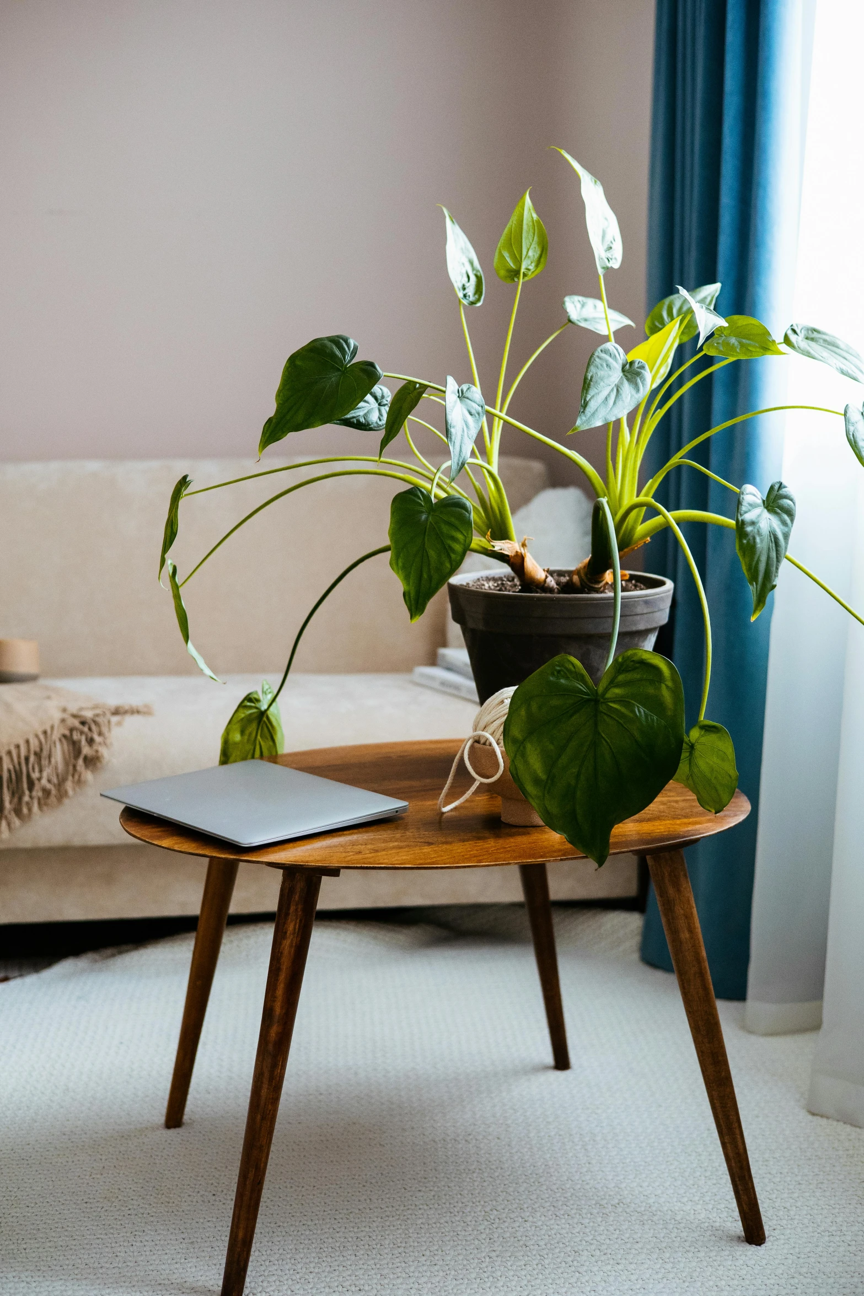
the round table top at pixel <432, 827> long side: 0.57 m
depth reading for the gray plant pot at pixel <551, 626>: 1.61 m
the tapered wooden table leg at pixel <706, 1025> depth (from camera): 1.61 m
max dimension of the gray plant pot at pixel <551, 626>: 0.20 m
